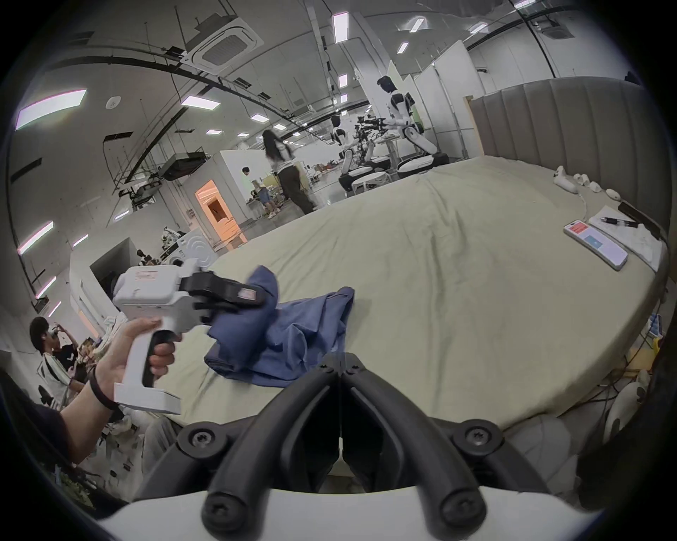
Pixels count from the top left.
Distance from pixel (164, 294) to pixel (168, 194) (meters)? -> 8.699 meters.
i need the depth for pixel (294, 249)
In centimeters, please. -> 68.0 centimeters.
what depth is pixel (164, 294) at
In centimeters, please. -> 19.5 centimeters.
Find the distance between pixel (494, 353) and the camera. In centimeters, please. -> 15.8 centimeters.
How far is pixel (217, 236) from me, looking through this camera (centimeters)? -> 710.7 centimeters.
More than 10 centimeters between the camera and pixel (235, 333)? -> Yes.
